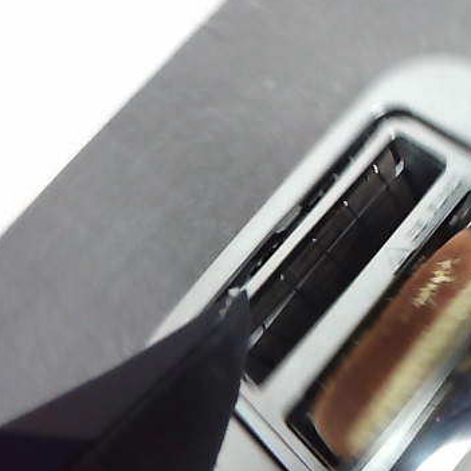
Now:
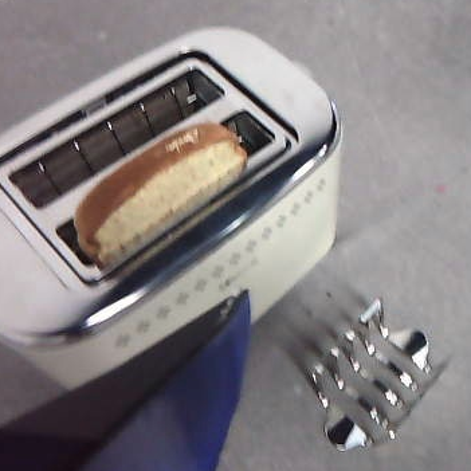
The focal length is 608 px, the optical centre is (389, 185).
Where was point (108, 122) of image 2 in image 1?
[311, 235]
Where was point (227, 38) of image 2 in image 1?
[428, 79]
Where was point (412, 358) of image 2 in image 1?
out of view
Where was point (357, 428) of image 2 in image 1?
out of view
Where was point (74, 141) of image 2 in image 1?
[279, 270]
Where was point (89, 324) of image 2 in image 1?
out of view
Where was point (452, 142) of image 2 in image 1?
out of view
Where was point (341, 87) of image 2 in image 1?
out of view
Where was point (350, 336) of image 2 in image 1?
out of view
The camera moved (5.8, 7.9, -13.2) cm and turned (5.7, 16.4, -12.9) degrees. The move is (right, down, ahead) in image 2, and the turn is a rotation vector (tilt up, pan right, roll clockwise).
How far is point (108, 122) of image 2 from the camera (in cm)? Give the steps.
Same point in image 1: (311, 235)
Lens distortion: small
Without the rotation = (311, 235) rotated by (-5.7, -16.4, 12.9) degrees = (103, 262)
Shift in y = 262 - 122 = 140 px
Pixels from centre = 262 - 185 = 77 px
Depth = (focal length * move down - pixels from centre * move ahead) / shift = (608 * 7.9 - 77 * (-13.2)) / 140 = (4803.2 - (-1016.4)) / 140 = 5819.6 / 140 = 41.6 cm
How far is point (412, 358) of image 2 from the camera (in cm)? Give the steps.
Same point in image 1: out of view, so can't triangulate
Depth by eye: about 52.2 cm
